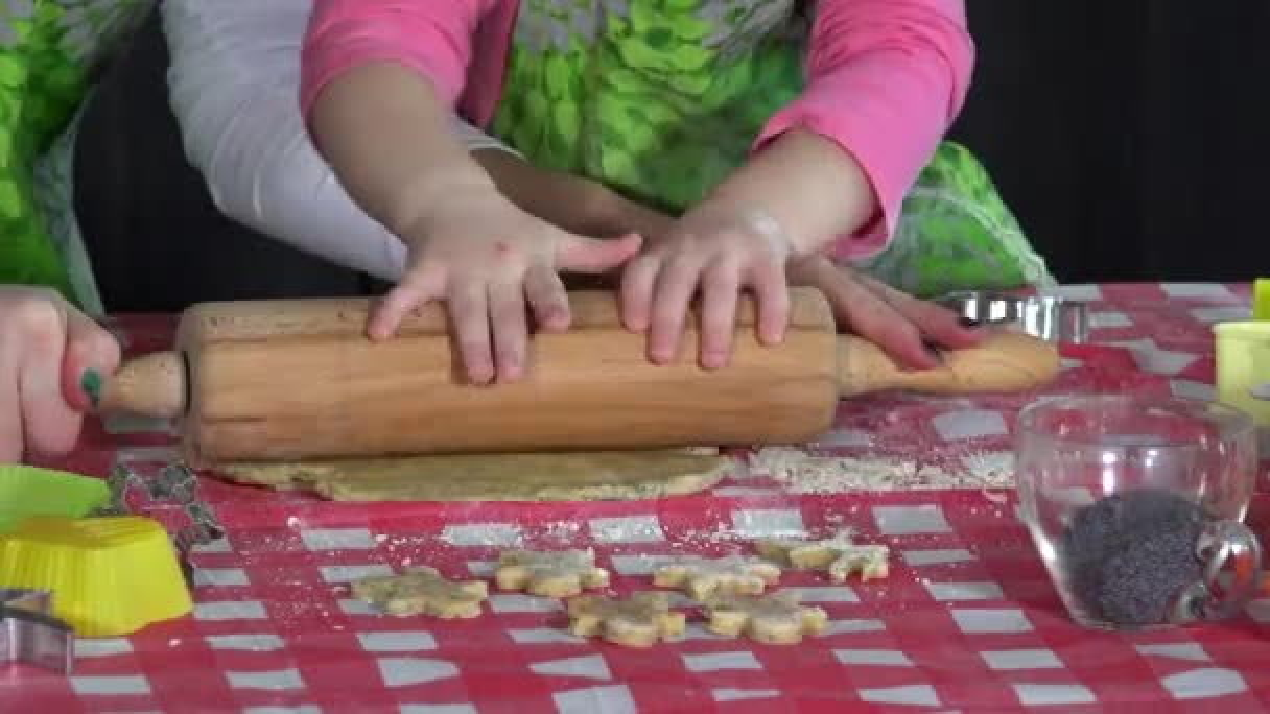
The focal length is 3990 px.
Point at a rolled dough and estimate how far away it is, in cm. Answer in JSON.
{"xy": [498, 474], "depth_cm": 174.1}
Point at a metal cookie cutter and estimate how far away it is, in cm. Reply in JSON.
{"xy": [1024, 314], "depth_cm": 210.1}
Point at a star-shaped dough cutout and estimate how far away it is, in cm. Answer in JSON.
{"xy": [830, 556], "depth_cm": 162.1}
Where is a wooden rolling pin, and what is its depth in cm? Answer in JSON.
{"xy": [550, 406], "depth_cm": 176.0}
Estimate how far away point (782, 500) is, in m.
1.707
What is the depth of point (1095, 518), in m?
1.549
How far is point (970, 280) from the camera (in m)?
2.223
